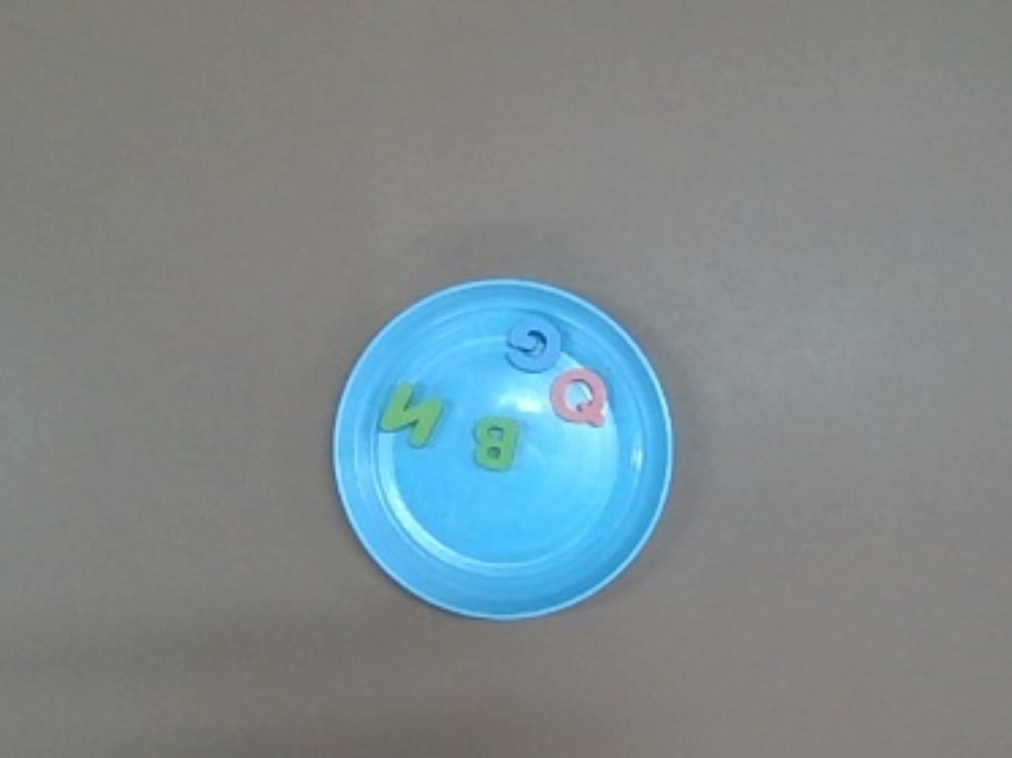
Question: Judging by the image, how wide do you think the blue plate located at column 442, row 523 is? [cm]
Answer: Approximately 20.0 cm.

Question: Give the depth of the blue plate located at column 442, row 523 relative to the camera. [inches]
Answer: Approximately 25.0 in.

